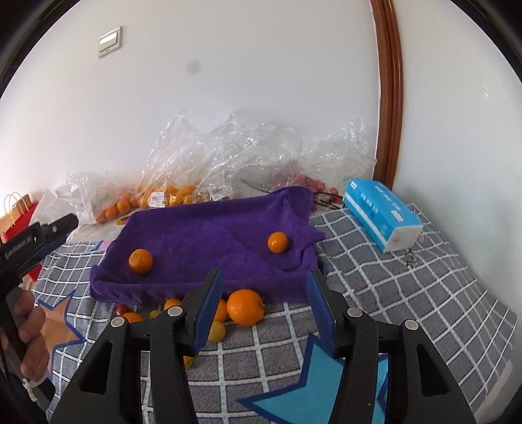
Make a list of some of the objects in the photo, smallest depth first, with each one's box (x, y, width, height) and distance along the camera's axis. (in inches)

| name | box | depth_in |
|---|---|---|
| orange fruit | [122, 311, 22, 12] | 7.4 |
| red round fruit | [115, 304, 15, 12] | 7.9 |
| orange fruit | [226, 289, 39, 38] | 7.9 |
| orange fruit | [214, 299, 14, 23] | 8.2 |
| orange fruit | [164, 298, 17, 12] | 8.4 |
| orange fruit | [128, 249, 25, 25] | 10.4 |
| blue tissue pack | [343, 179, 79, 74] | 10.5 |
| orange fruit | [267, 232, 23, 22] | 11.7 |
| purple towel | [90, 186, 234, 119] | 13.3 |
| clear plastic bag | [197, 114, 62, 87] | 14.5 |
| clear plastic bag | [235, 121, 68, 74] | 15.2 |
| orange fruit | [94, 211, 13, 13] | 15.6 |
| orange fruit | [104, 204, 14, 16] | 16.4 |
| clear plastic bag | [136, 114, 79, 94] | 17.1 |
| orange fruit | [116, 198, 15, 17] | 17.1 |
| orange fruit | [129, 195, 10, 13] | 18.1 |
| clear plastic bag | [294, 119, 82, 74] | 18.2 |

